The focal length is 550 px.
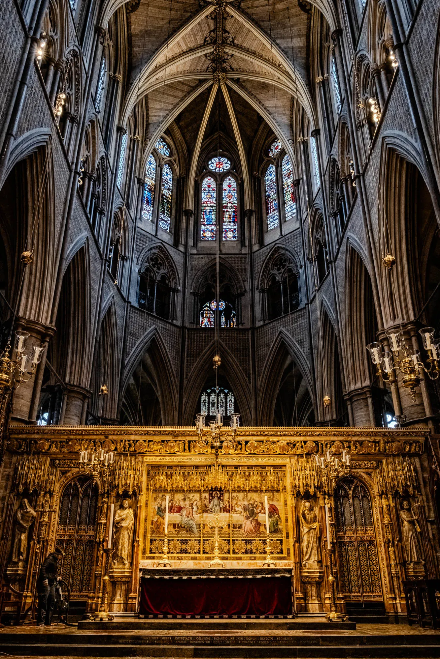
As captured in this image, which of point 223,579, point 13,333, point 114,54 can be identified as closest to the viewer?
point 223,579

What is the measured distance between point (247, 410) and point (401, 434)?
43.9 ft

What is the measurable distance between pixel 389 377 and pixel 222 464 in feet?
14.5

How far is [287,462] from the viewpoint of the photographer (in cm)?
1233

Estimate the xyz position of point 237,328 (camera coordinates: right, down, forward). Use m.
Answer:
(0.85, -0.04, 27.11)

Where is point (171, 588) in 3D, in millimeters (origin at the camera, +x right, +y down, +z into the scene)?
(-928, 5000, 10500)

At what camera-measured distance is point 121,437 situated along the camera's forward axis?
1232cm

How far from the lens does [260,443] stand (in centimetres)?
1241

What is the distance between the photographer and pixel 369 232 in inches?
632

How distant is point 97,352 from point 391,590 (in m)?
14.4

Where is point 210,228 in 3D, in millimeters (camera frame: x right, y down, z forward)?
(-529, -5569, 30109)

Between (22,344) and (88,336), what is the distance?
10.0m

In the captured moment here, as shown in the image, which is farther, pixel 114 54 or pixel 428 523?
pixel 114 54

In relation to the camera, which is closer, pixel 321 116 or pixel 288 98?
pixel 321 116

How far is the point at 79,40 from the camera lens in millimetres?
17922

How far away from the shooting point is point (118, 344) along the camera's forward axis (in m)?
23.5

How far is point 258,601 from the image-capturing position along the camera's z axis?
34.3 feet

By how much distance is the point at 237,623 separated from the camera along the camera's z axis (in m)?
9.73

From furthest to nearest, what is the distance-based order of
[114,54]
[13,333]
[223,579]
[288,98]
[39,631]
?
[288,98], [114,54], [13,333], [223,579], [39,631]

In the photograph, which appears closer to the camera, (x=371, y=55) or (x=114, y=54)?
(x=371, y=55)

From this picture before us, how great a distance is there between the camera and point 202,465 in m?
12.4

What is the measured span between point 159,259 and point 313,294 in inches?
331

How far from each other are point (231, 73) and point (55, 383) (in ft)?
60.1
